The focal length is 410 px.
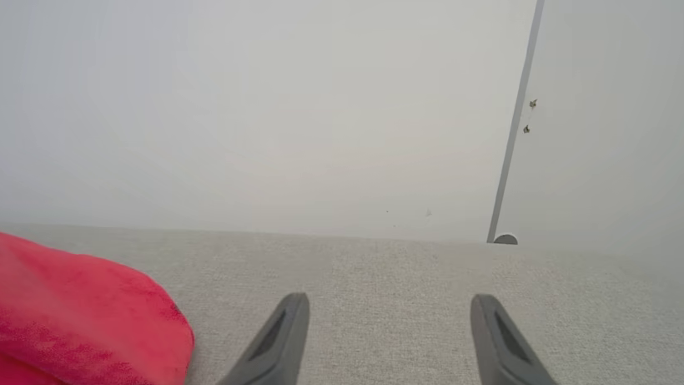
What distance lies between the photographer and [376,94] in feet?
1.817

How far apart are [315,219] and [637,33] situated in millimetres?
528

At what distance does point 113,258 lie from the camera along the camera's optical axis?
37.3cm

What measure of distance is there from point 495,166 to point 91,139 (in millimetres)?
551

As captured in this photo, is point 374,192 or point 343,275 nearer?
point 343,275

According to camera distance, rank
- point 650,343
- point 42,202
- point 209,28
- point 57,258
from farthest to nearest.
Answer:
point 42,202
point 209,28
point 650,343
point 57,258

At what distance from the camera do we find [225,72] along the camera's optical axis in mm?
551

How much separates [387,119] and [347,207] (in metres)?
0.141

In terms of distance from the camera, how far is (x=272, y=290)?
1.058 feet

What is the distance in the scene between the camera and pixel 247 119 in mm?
574

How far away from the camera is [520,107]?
23.35 inches

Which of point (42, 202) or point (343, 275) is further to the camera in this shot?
point (42, 202)

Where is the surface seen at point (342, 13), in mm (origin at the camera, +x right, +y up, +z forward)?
(2, 211, 518)

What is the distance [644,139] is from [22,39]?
865 millimetres

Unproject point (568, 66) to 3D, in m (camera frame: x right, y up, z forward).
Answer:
(0.326, 0.182, 0.586)

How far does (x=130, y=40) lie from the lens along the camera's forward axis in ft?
1.764

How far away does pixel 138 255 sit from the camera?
1.246 feet

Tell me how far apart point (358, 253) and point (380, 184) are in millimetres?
229

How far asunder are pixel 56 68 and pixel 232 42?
0.726 ft

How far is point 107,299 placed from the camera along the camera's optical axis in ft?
0.707

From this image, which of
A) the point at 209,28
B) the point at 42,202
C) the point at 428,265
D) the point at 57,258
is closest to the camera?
the point at 57,258

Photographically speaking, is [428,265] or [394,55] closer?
[428,265]

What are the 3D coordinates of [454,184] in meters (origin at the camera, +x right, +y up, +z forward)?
(0.164, 0.010, 0.598)
